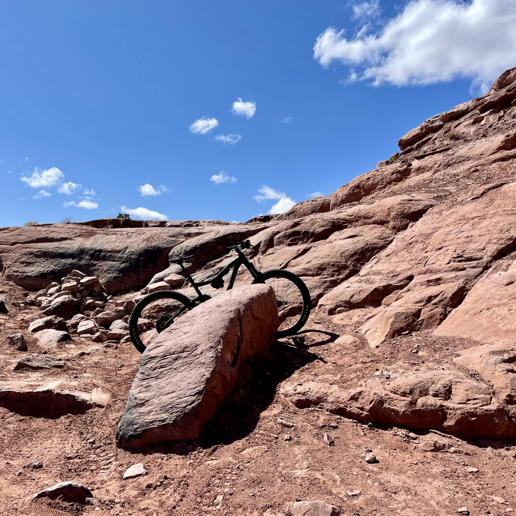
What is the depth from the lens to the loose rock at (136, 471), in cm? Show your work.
Edges: (122, 476), (147, 470)
Real size parallel to the image plane ≈ 20.9 cm
Apparent size = sqrt((147 - 122)^2 + (476 - 470)^2) = 26 px
Focal length ≈ 380 px
Distance from the camera = focal length * real size / apparent size = 380 * 20.9 / 26 = 305.5 cm
